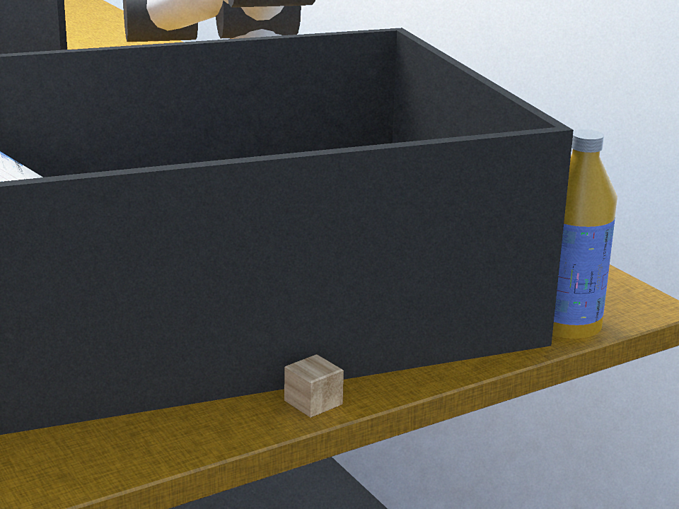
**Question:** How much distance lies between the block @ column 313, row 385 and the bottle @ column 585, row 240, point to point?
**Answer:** As the crow flies, the block @ column 313, row 385 to the bottle @ column 585, row 240 is 0.308 m.

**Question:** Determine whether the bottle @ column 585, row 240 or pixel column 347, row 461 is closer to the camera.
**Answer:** Weighing the bottle @ column 585, row 240 against pixel column 347, row 461 for camera distance, the nearer is the bottle @ column 585, row 240.

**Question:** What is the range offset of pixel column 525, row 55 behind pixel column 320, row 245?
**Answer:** Subtracting the depth of pixel column 320, row 245 from that of pixel column 525, row 55 gives 0.707 m.

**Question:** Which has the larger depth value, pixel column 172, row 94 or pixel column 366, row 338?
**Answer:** Comparing pixel column 366, row 338 and pixel column 172, row 94, the more distant object is pixel column 172, row 94.

